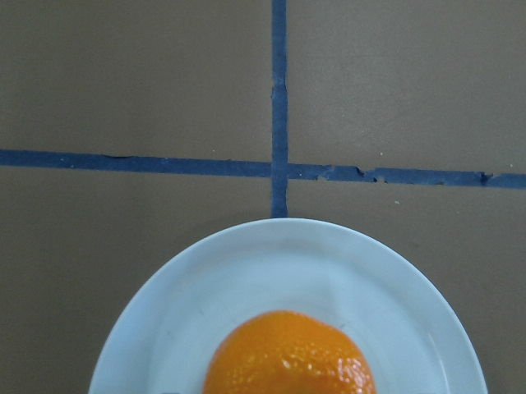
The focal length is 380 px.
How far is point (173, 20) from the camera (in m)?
0.25
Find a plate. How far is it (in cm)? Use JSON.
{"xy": [322, 270], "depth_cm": 20.7}
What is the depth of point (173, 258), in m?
0.19
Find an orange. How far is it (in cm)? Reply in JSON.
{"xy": [283, 352], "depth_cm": 16.6}
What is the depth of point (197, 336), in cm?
19.6
